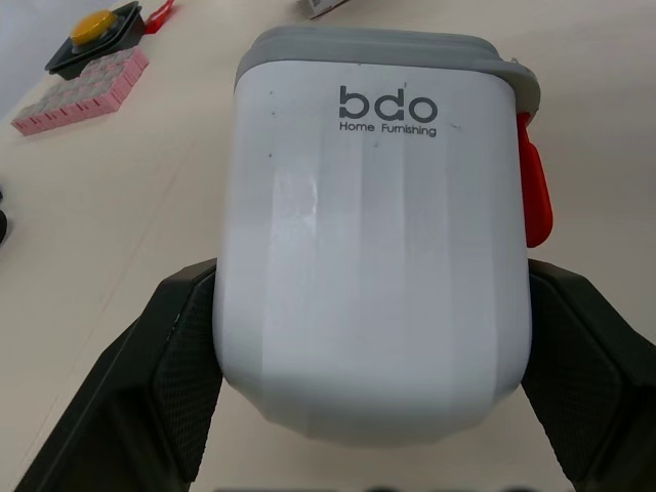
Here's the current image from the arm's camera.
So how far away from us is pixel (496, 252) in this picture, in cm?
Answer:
7.2 cm
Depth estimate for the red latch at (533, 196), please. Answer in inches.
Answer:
3.7 in
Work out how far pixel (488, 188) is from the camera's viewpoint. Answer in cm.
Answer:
7.6 cm
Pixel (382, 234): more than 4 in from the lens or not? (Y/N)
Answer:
N
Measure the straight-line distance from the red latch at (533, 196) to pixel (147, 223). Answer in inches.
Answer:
9.6 in
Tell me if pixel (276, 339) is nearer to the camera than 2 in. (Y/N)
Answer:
N
